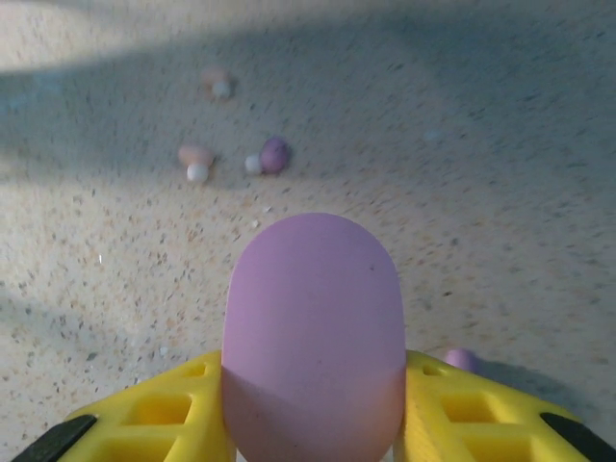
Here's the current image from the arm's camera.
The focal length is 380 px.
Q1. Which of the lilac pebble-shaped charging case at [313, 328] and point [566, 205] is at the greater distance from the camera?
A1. point [566, 205]

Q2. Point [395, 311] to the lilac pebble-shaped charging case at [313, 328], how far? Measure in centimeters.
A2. 1.9 centimeters

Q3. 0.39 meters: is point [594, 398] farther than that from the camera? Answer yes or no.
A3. no

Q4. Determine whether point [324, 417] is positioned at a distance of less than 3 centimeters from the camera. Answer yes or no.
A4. no

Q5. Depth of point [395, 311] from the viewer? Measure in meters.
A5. 0.083 meters

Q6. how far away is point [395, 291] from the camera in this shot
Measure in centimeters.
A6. 8.5 centimeters

